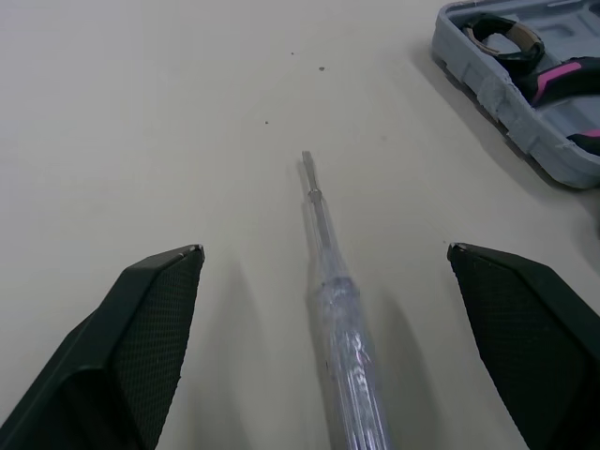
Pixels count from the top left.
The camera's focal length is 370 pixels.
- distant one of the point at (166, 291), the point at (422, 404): point at (422, 404)
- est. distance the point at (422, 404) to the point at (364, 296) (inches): 1.4
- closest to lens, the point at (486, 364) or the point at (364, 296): point at (486, 364)
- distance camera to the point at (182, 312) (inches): 3.4
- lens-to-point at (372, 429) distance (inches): 4.1
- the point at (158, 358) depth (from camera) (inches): 2.8
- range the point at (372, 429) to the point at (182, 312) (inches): 2.5
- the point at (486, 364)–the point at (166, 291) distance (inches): 2.9
